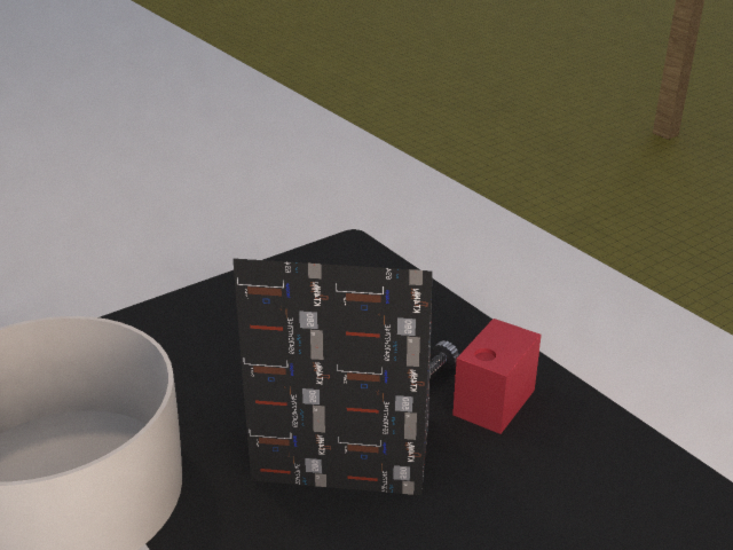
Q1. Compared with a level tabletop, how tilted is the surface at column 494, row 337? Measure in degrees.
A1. 0

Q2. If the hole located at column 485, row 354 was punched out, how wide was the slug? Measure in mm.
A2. 17

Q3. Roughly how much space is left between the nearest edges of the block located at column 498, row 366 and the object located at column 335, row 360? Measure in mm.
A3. 19

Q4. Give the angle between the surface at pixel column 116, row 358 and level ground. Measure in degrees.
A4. 89

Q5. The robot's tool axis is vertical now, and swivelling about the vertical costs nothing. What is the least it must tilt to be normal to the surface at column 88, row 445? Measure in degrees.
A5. 0

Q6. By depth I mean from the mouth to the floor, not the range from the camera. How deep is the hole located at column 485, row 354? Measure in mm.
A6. 4

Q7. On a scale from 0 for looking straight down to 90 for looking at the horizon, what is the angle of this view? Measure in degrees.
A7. 58

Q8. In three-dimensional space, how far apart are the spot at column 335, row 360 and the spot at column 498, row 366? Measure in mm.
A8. 153

